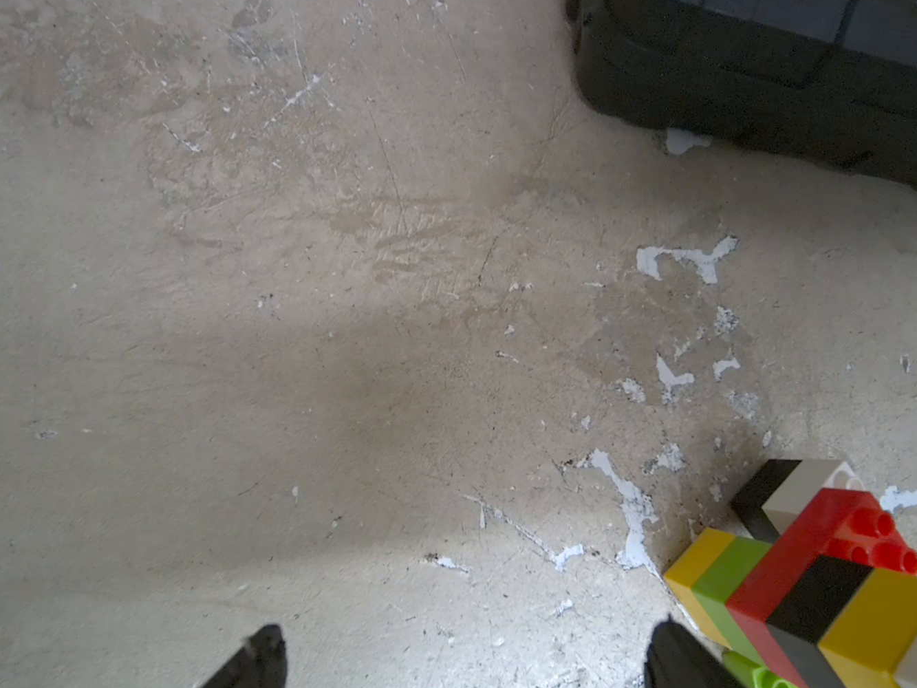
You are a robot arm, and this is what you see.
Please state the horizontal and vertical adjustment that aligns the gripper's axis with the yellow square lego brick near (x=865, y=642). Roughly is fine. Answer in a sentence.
It's 11 cm to the right and 3 cm down.
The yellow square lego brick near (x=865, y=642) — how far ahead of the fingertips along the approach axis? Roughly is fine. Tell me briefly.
Looks like 2 cm.
